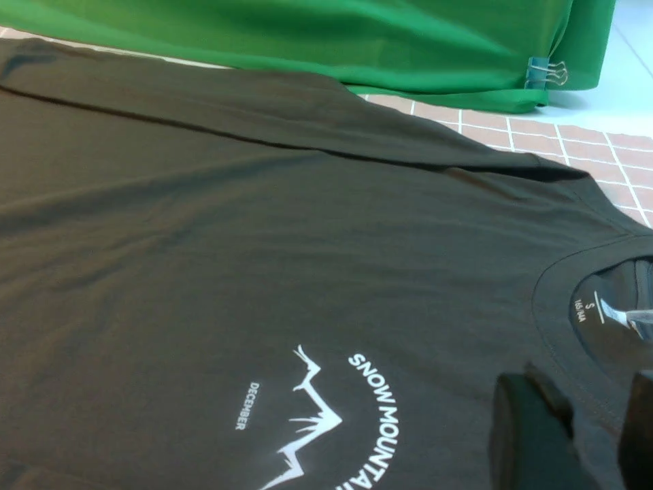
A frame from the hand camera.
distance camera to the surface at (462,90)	0.57 meters
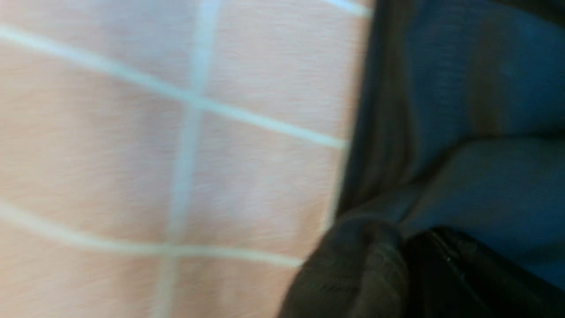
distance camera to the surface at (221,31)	0.10 meters
